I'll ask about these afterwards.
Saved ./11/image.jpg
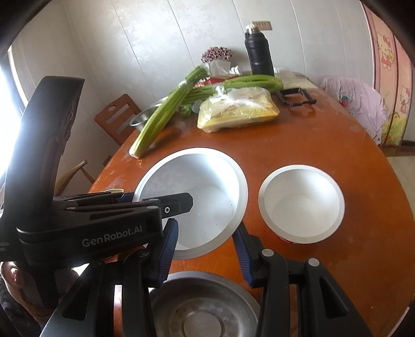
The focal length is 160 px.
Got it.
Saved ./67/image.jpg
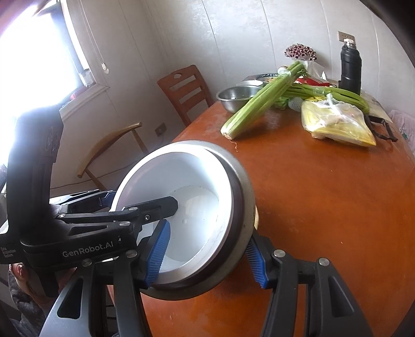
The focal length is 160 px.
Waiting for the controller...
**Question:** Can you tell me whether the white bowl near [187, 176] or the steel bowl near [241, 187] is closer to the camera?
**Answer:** the steel bowl

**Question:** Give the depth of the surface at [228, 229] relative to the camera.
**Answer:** 8.7 centimeters

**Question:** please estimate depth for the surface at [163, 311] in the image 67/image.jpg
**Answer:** 16.9 centimeters

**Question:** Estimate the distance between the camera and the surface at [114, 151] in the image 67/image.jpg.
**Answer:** 90.7 centimeters

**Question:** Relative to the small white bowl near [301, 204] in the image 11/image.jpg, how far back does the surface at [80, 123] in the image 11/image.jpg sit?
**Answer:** 71.0 centimeters

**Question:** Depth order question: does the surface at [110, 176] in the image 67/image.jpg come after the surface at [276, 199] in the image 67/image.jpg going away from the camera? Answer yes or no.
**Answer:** yes

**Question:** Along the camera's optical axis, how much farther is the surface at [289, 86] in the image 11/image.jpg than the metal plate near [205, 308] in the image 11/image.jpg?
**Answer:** 38.3 centimeters

